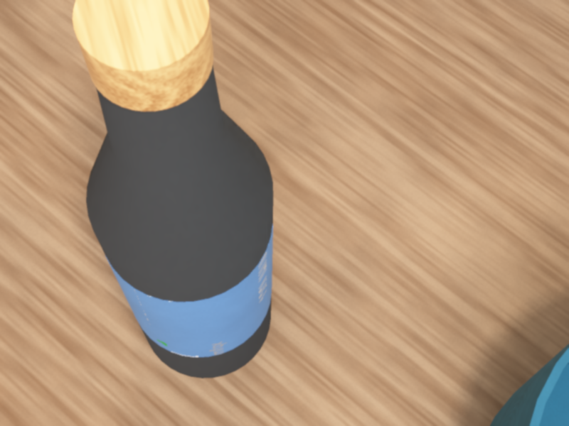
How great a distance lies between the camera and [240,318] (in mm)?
320

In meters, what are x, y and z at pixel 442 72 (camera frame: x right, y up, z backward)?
(0.085, 0.076, -0.455)

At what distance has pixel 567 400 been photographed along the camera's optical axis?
0.382m

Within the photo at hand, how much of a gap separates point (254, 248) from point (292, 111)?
7.34 inches

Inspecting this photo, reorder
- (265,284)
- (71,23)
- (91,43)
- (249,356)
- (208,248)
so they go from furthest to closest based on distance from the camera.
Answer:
(71,23) → (249,356) → (265,284) → (208,248) → (91,43)

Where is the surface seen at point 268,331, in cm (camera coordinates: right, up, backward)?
(-0.7, -5.5, -39.5)

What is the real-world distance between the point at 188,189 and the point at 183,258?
2.8cm

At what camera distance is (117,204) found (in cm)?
24.4

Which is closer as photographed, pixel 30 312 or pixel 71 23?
pixel 30 312

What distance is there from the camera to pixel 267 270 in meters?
0.310

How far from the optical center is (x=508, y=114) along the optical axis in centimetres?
44.6

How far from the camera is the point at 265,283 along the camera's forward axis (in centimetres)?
31.9

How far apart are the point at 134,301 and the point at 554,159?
241 millimetres

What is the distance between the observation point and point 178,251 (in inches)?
9.87

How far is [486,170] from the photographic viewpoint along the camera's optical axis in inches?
17.01

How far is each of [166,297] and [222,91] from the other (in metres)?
0.193

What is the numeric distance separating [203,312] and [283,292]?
0.374 ft

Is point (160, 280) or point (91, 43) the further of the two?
point (160, 280)

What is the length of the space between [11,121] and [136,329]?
5.19 inches

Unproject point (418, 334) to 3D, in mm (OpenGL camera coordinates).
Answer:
(63, -57, -397)

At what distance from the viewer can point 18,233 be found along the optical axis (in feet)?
1.356

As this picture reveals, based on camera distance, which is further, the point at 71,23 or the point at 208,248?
the point at 71,23

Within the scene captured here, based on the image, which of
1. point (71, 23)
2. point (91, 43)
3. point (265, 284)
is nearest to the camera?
point (91, 43)
